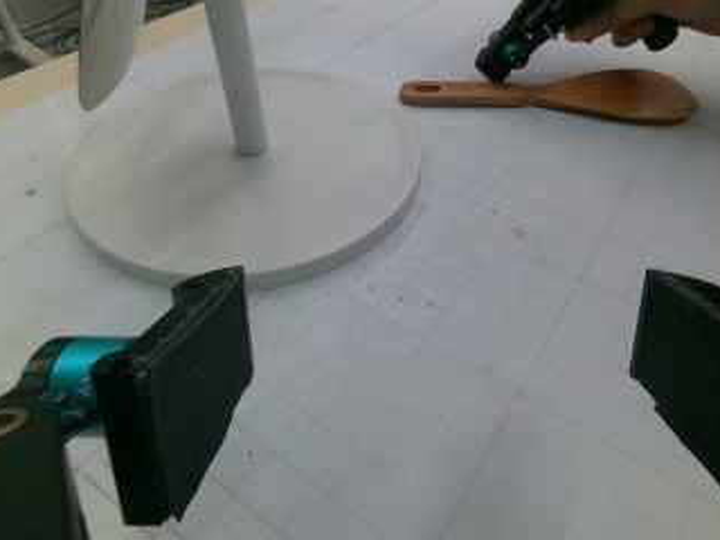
> Check whether the distance from the camera to the spot at pixel 455,167 is below 0.1 metres. Write 1 for yes and 0 for no.
0
> In terms of depth, which comes first from the camera: the spot at pixel 610,496 or the spot at pixel 660,84? Reply in plain English.
The spot at pixel 610,496 is nearer.
> Compared with the spot at pixel 282,190, is the spot at pixel 673,37 farther from the camera? Write 1 for yes and 0 for no.
1
> Depth to the spot at pixel 203,122, please. No need to be exact. Reply in plain English.
Close to 0.33 metres.
> need distance the spot at pixel 455,167 to the spot at pixel 282,190
No need to be exact. Reply in plain English.
approx 0.11 metres
> Between the spot at pixel 610,496 and the spot at pixel 673,37, what's the distance? No need to be exact. Reply in plain English.
approx 0.34 metres
> Camera distance of the spot at pixel 597,25? No need to be exact. Reply in plain English.
0.32 metres or so.
